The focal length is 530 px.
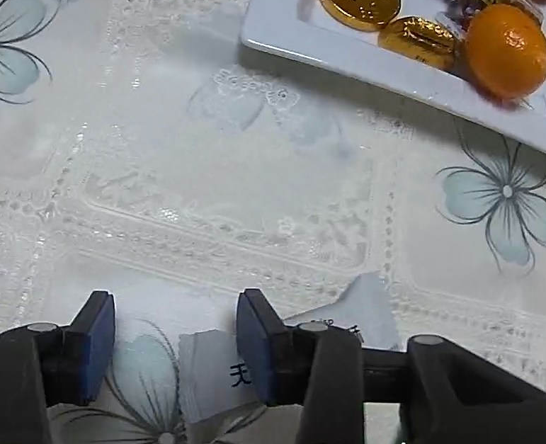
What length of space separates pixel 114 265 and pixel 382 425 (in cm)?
11.5

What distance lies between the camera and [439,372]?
9.0 centimetres

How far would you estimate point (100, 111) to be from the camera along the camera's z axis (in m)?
0.198

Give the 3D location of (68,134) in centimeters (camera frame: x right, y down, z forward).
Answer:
(-7.9, -3.4, 19.3)

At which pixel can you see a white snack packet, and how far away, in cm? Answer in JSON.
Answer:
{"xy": [219, 382], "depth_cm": 18.1}

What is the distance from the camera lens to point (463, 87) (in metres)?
0.218

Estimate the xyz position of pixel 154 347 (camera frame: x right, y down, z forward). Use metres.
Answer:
(-0.040, 0.045, 0.180)

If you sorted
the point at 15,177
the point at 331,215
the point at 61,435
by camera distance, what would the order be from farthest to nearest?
the point at 331,215 > the point at 15,177 > the point at 61,435

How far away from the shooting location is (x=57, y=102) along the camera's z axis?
0.641ft

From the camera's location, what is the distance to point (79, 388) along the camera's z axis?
9.8 cm

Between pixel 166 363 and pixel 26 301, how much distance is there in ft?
0.180

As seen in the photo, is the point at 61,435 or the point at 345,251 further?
the point at 345,251

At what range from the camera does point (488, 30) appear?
0.201 m

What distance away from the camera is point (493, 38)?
200 millimetres

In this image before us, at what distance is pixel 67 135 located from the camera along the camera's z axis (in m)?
0.193

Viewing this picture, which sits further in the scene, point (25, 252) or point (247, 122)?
point (247, 122)

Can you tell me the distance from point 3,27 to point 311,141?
0.143 m

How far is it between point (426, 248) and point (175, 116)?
11.5 cm
